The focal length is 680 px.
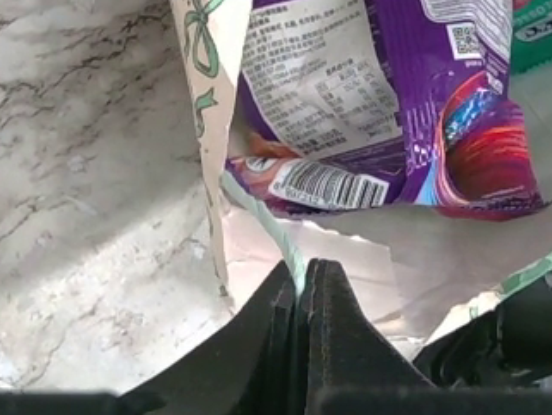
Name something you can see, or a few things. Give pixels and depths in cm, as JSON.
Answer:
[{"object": "purple packet", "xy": [375, 26], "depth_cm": 21.3}]

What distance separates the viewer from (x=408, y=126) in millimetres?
201

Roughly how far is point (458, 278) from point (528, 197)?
0.036 metres

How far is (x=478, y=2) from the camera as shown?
0.214m

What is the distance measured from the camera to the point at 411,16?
20.7cm

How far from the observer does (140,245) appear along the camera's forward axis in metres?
0.308

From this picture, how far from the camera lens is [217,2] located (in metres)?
0.154

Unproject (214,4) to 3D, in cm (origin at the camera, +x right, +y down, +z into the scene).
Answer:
(-1.4, -4.6, 15.5)

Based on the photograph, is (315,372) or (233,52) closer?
(315,372)

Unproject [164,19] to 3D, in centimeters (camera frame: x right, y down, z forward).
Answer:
(-5.2, -8.8, 31.9)

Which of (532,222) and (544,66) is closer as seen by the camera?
(532,222)

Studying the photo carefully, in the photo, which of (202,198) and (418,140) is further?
(202,198)

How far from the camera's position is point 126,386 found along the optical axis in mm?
302

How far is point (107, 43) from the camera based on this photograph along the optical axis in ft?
0.977

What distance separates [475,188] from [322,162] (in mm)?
51

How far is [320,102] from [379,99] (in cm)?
1.9

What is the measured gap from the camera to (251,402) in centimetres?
7.5

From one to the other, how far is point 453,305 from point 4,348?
16.8 cm
